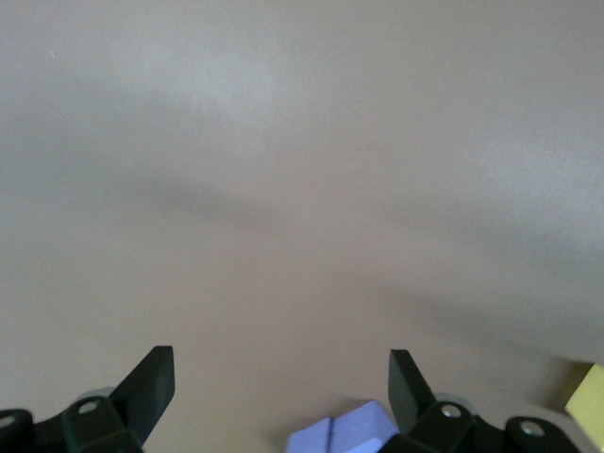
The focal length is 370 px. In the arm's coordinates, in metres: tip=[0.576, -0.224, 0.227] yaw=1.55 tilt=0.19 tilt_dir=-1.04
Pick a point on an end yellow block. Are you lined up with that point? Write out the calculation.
End yellow block: at (586, 403)
Where the gripper would land: (330, 248)
Error right in the image ≈ 0.256 m
Error up in the image ≈ -0.149 m
Image right, in the arm's axes = (cos(yaw), sin(yaw)) = (cos(1.55), sin(1.55)) = (0.021, 1.000)
Image up, in the arm's axes = (-sin(yaw), cos(yaw)) = (-1.000, 0.021)
Move = error right × image right + error up × image up = 0.256 × (0.021, 1.000) + (-0.149) × (-1.000, 0.021) = (0.154, 0.253) m
Goal = tip + move = (0.576, -0.224) + (0.154, 0.253) = (0.730, 0.029) m
Distance to move = √(0.154² + 0.253²) = 0.296 m
Lined up (within 0.02 m)? 0.296 ≥ 0.02, so no
